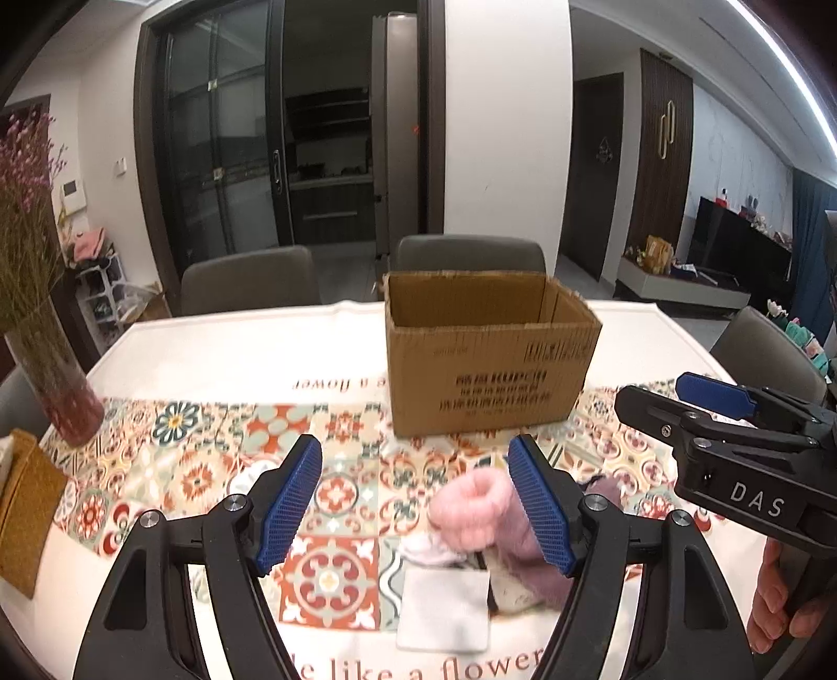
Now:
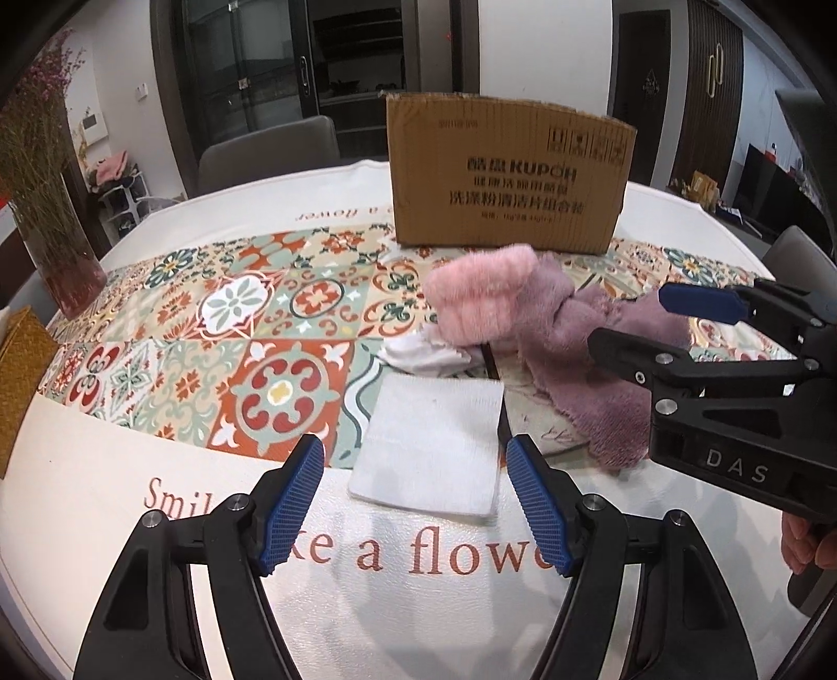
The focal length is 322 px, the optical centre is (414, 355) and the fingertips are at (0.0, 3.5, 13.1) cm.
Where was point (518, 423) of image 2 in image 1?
[500, 596]
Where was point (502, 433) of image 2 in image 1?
[490, 602]
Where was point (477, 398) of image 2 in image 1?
[472, 582]
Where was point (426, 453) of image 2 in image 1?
[442, 617]
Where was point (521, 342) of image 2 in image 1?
[501, 549]
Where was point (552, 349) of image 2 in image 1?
[521, 557]
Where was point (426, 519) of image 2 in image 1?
[447, 655]
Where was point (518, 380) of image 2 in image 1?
[498, 566]
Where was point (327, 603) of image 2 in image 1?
out of view
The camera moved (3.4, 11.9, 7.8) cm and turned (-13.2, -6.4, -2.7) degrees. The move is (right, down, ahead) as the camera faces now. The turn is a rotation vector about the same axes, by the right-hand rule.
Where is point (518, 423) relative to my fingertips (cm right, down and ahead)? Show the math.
Match in image 1: (500, 596)
Lens distortion: too large to triangulate
Estimated depth: about 16.4 cm
Right of the camera: about 5.5 cm
Down from the camera: about 3.7 cm
Offset = (right, down, depth) - fingertips = (5.5, 3.7, 16.4) - (0.0, 3.5, 13.1) = (5.5, 0.2, 3.3) cm
Between the fingers? no
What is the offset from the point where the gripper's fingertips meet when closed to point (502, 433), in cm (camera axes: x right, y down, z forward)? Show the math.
Match in image 1: (490, 602)
Lens distortion: too large to triangulate
Estimated depth: about 16.2 cm
Right of the camera: about 4.6 cm
Down from the camera: about 4.1 cm
Offset = (right, down, depth) - fingertips = (4.6, 4.1, 16.2) - (0.0, 3.5, 13.1) = (4.6, 0.6, 3.1) cm
Between the fingers? no
